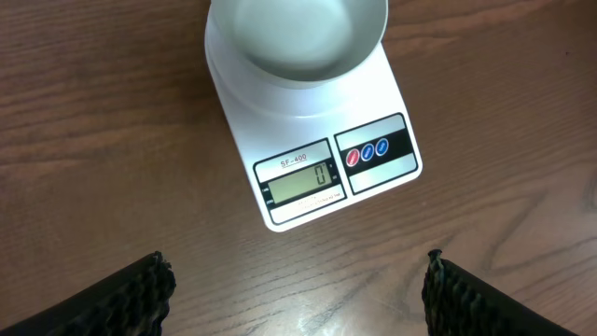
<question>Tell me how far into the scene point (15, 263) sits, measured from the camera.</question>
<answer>23.3 centimetres</answer>
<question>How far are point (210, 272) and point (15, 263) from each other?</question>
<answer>14.8 centimetres</answer>
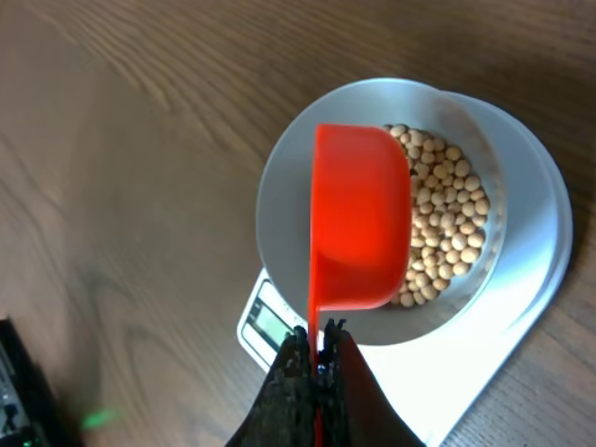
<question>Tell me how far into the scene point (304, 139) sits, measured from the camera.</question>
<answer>20.9 centimetres</answer>
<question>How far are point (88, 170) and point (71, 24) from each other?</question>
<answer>20.7 centimetres</answer>
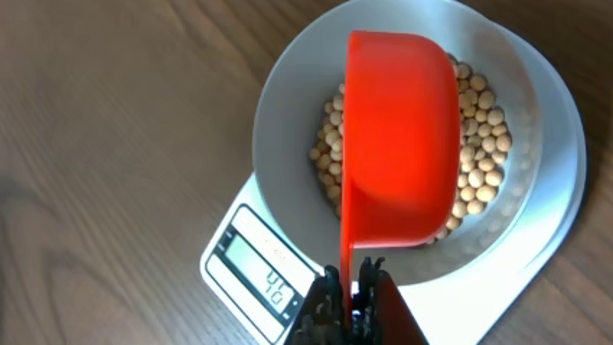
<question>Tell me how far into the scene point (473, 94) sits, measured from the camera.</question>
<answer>20.3 centimetres</answer>
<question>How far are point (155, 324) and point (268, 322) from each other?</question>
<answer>10.5 centimetres</answer>
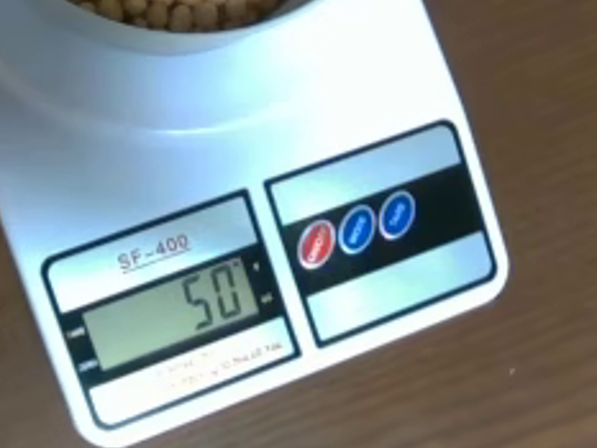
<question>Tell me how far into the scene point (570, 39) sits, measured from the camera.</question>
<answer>32.8 centimetres</answer>
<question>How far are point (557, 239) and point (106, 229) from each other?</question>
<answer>16.4 centimetres</answer>
